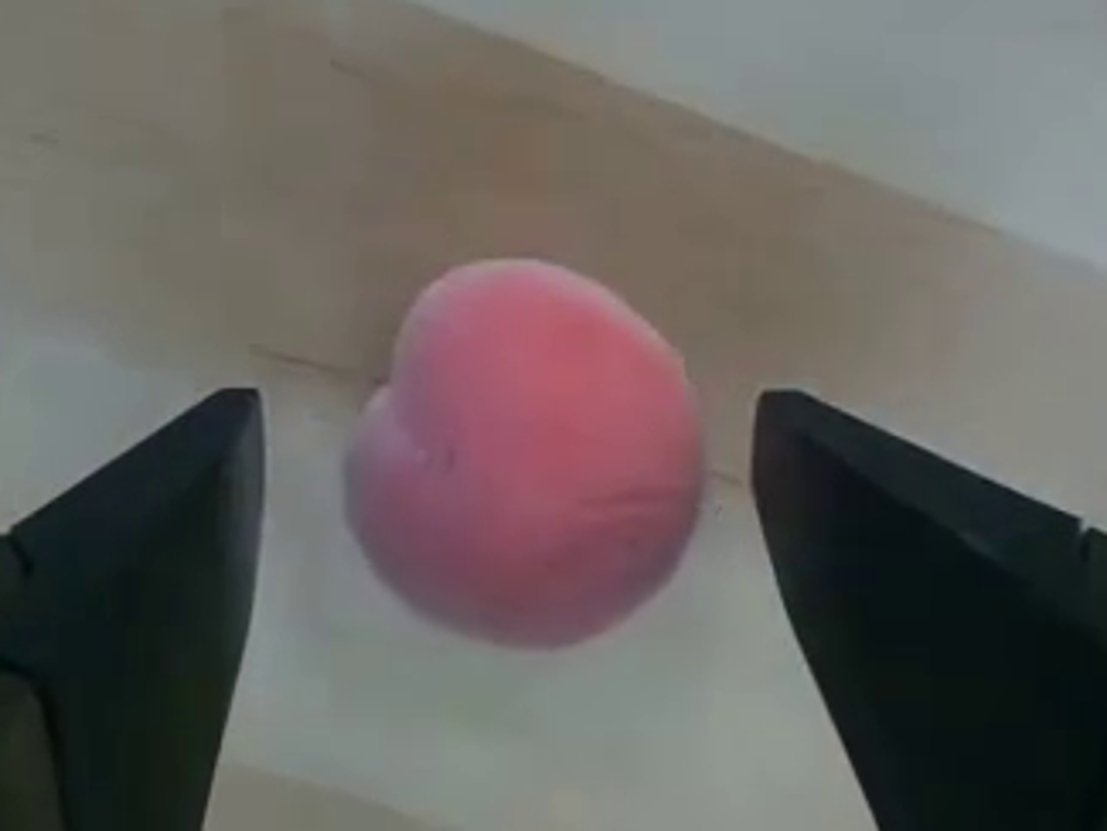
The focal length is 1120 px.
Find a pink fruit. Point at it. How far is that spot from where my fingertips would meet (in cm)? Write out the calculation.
Where the fingertips would meet: pixel (541, 442), depth ~ 10.9 cm
Pink fruit: pixel (526, 454), depth ~ 10.1 cm
Ahead = object depth - fingertip depth = 10.1 - 10.9 = -0.8 cm
Right of the fingertips ~ -0.2 cm
Down from the fingertips ~ 0.0 cm
Total distance = sqrt(ahead**2 + right**2 + down**2) = sqrt((-0.8)**2 + (-0.2)**2 + 0.0**2) = 0.8 cm
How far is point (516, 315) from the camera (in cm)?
10.5
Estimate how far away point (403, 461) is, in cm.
10.4
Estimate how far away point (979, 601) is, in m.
0.07
